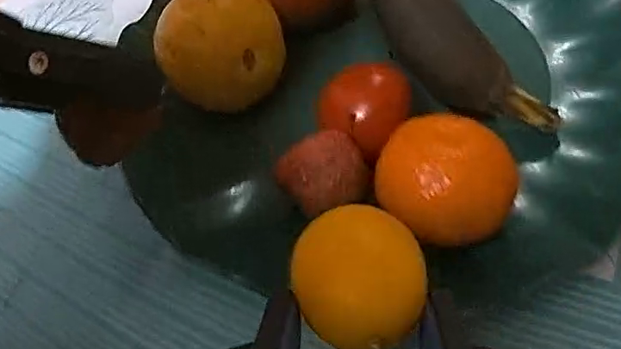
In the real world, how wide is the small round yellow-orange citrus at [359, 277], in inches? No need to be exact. roughly 1 inch
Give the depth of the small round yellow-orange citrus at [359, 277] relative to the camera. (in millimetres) 106 millimetres from the camera.
